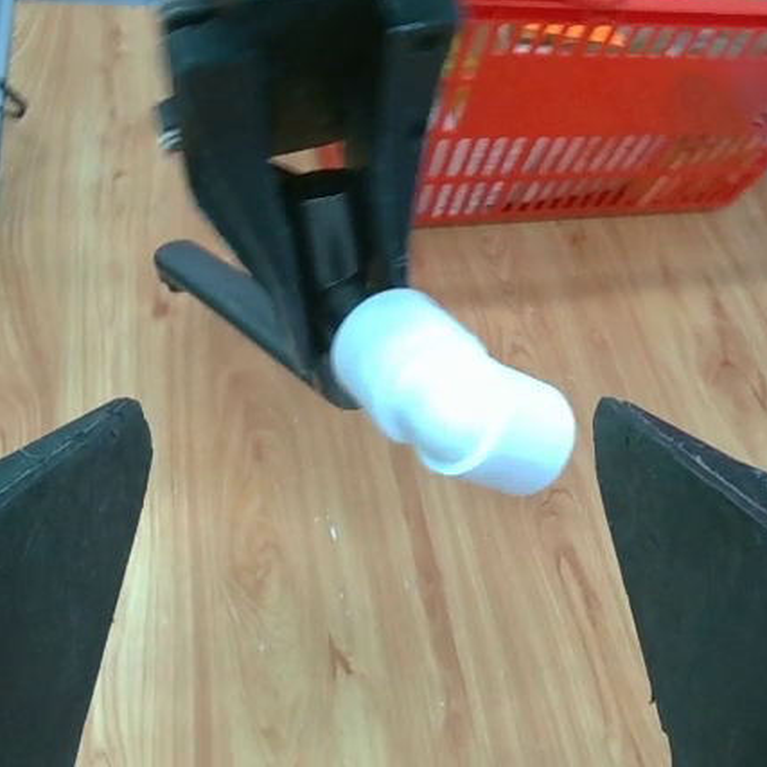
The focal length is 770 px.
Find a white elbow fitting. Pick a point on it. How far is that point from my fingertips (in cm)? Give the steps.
Where the fingertips would meet: pixel (347, 425), depth ≈ 14.9 cm
White elbow fitting: pixel (484, 421), depth ≈ 19.4 cm
Ahead = object depth − fingertip depth = 19.4 − 14.9 = 4.5 cm
Right of the fingertips ≈ 3.2 cm
Down from the fingertips ≈ 0.5 cm
Total distance = √(ahead² + right² + down²) = √(4.5² + 3.2² + 0.5²) = 5.5 cm
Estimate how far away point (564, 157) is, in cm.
58.4
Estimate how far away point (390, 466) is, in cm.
50.8
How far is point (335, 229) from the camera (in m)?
0.244
